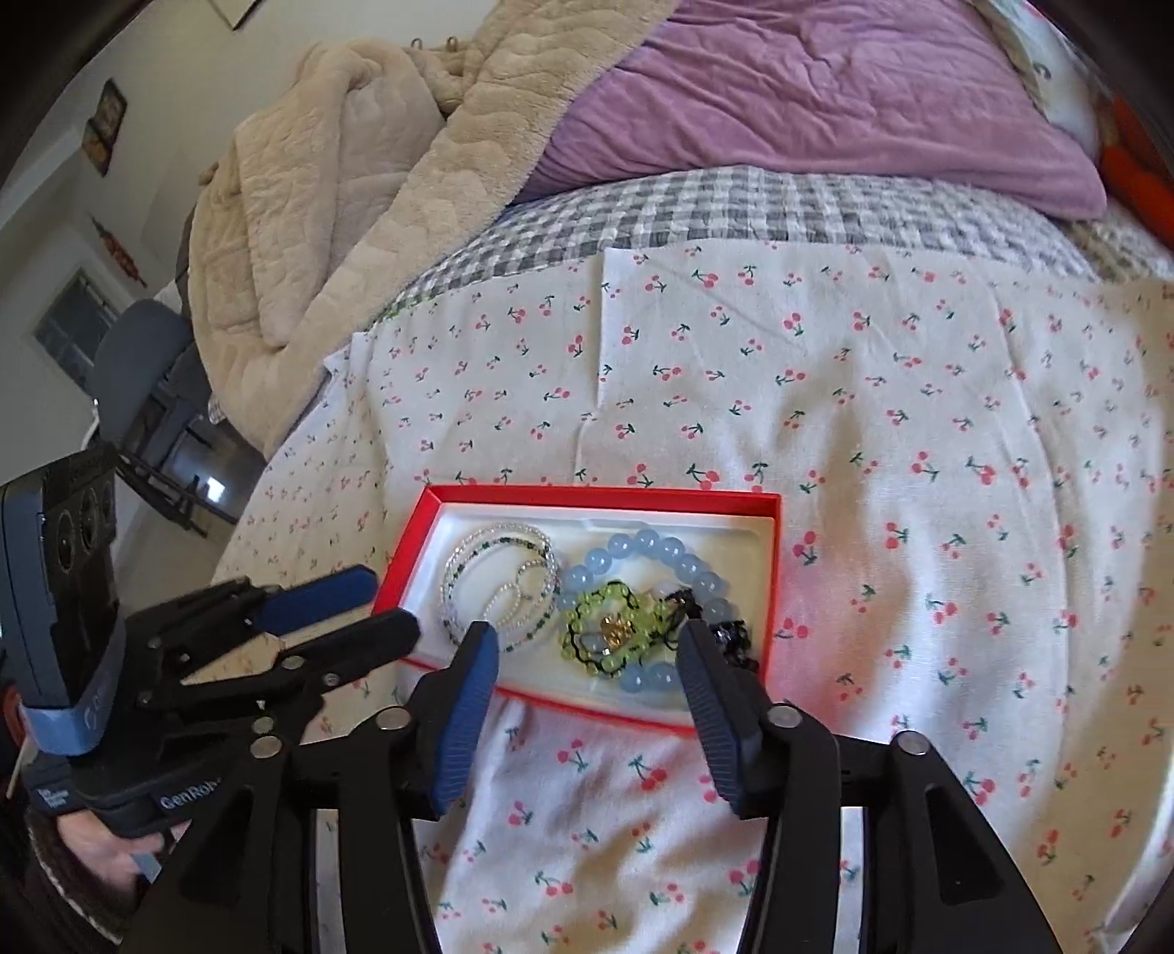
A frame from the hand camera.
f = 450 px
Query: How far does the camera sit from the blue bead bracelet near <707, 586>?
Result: 16.8 centimeters
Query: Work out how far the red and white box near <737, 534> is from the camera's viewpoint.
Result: 17.5 centimeters
